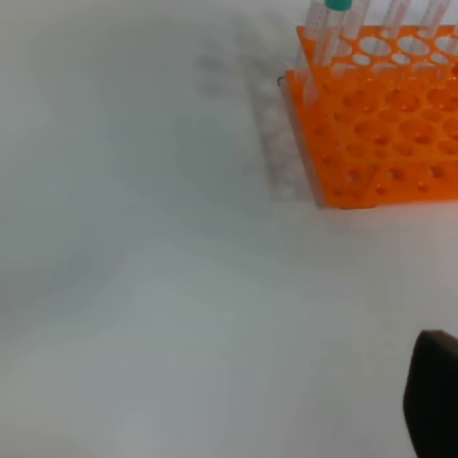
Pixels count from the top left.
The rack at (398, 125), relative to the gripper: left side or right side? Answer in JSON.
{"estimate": "right"}

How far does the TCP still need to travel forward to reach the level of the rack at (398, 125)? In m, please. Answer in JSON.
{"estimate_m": 0.379}

